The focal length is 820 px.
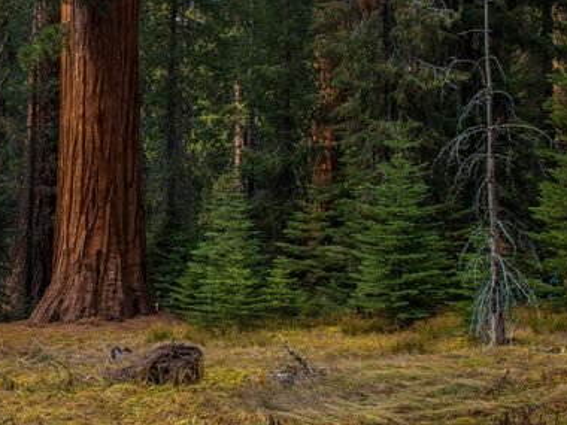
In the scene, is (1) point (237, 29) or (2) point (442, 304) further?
(1) point (237, 29)

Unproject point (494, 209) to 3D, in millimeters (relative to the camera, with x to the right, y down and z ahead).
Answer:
(1800, -56, 7965)

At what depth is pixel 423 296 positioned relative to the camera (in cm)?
1103

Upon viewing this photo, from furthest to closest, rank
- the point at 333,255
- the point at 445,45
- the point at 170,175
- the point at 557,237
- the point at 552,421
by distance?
the point at 170,175 → the point at 445,45 → the point at 333,255 → the point at 557,237 → the point at 552,421

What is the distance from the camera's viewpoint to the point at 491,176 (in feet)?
26.3

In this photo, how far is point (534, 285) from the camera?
10.0m

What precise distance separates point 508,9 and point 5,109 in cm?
912

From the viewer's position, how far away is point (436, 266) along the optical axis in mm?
11292

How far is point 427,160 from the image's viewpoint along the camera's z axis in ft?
48.1

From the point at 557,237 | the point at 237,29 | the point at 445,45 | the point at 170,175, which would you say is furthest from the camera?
the point at 237,29

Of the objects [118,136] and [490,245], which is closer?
[490,245]

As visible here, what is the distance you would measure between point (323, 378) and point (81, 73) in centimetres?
627

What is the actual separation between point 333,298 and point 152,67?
901 cm

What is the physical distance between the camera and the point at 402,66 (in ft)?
44.1

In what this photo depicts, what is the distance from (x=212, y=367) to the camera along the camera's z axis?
672cm

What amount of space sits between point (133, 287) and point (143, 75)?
11.7 meters

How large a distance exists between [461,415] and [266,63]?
535 inches

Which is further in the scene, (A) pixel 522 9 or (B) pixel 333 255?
(A) pixel 522 9

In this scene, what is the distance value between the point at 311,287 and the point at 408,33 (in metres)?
4.36

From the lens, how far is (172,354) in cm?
597

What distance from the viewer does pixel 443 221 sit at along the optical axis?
13199mm

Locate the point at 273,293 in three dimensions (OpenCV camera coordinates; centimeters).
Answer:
(-17, 100, 1079)

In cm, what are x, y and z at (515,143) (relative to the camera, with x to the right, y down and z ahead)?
(375, -120, 1501)
